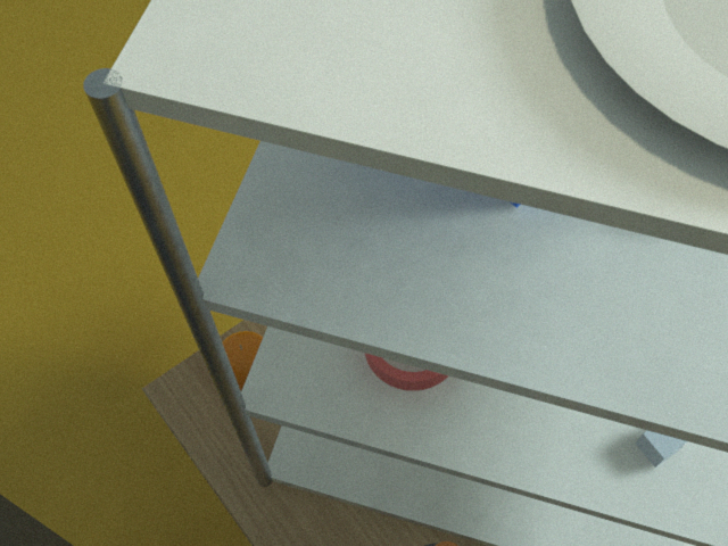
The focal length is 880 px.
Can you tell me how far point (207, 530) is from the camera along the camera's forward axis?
1.668 meters

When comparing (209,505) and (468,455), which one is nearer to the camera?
(468,455)

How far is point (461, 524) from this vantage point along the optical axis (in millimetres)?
1010

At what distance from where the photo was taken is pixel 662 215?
0.398 metres

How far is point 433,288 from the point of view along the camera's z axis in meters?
0.641

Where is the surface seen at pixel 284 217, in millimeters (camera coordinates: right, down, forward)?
(-60, -42, 673)

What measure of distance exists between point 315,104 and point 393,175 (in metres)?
0.262

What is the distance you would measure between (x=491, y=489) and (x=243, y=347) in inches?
13.36

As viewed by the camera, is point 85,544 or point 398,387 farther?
point 85,544

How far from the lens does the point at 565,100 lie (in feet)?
1.415

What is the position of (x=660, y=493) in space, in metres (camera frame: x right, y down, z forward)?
(0.269, 0.200, 0.795)

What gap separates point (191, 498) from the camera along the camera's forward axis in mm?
1698

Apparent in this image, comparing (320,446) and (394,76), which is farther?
(320,446)

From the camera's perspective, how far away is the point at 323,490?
1.032m

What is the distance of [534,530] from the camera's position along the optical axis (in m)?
1.006

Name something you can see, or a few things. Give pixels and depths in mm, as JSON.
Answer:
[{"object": "block", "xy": [659, 447], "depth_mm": 786}]

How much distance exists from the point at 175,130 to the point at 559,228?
5.293 feet

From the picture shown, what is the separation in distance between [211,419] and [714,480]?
1.933ft
